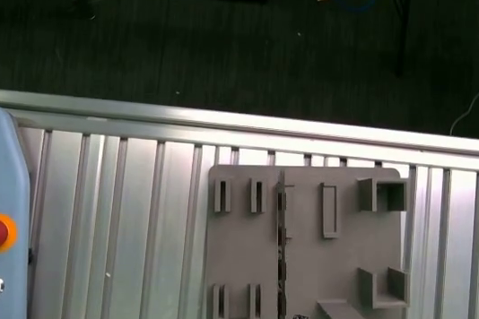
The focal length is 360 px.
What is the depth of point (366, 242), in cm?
38.0
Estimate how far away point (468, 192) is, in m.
0.396
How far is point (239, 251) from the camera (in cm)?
37.2
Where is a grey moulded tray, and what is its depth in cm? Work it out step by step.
Pixel: (346, 283)
Opposite edges: (205, 266), (399, 268)
Span in pixels = sqrt((399 - 205)^2 + (268 - 266)^2) = 194 px
True span: about 20.6 cm
Depth = focal length * true span / span in pixels = 360 * 20.6 / 194 = 38.2 cm
